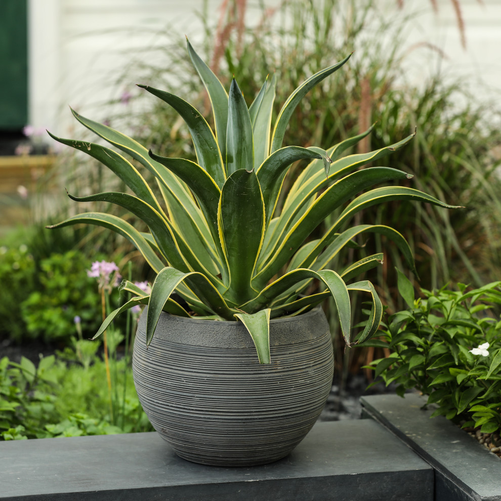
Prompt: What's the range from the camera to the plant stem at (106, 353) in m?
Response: About 2.38 metres.

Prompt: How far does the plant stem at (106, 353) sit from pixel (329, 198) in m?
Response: I get 0.86 metres.

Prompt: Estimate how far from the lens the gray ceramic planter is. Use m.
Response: Estimated at 1.75 metres.

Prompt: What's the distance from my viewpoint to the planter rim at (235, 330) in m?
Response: Maybe 1.77 metres.

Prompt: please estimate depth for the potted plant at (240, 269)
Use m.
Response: The camera is 1.82 metres from the potted plant at (240, 269).

